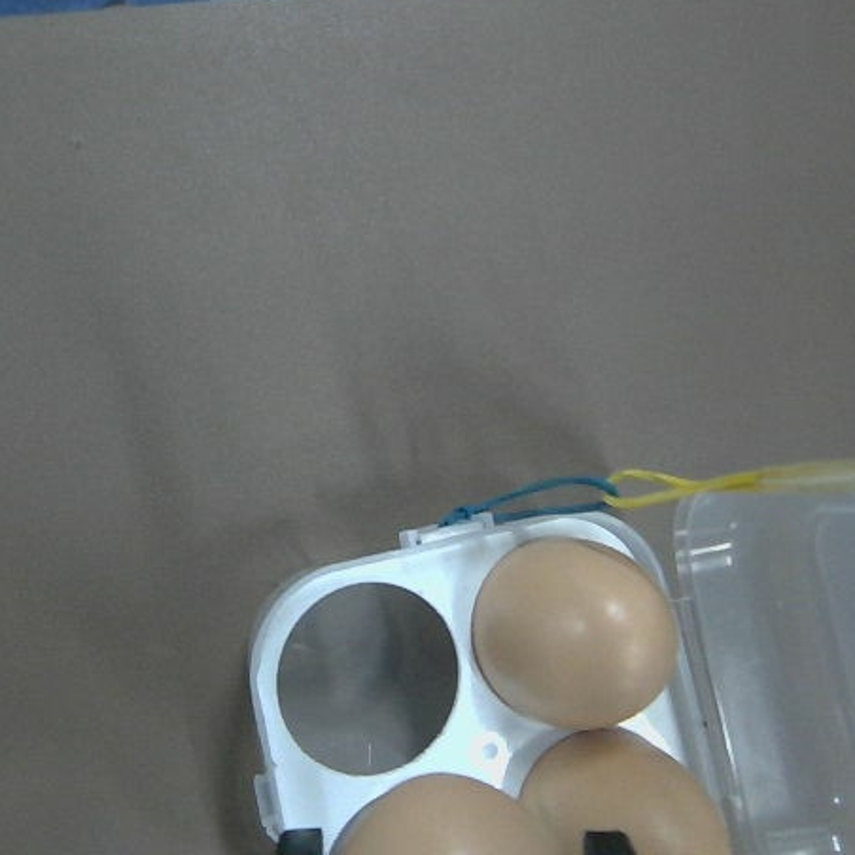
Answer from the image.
Let me know the depth of the egg at (574, 632).
Options: 19 cm | 5 cm | 10 cm
Answer: 19 cm
Grasp planning: width of the egg at (574, 632)?
Options: 9 cm | 12 cm | 4 cm | 6 cm
Answer: 4 cm
